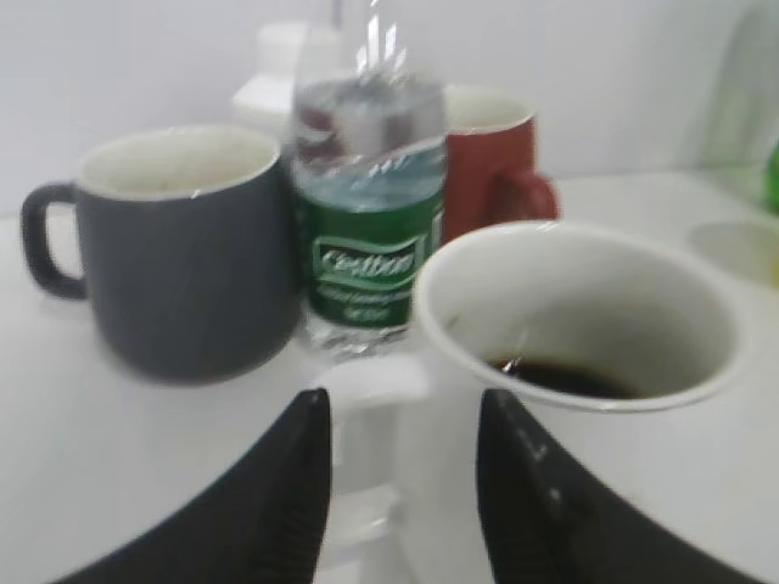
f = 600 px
* **fingertip plane to the little dark coffee at (560,376) (mm):** 79
* **the little dark coffee at (560,376) horizontal side vs hand:** right
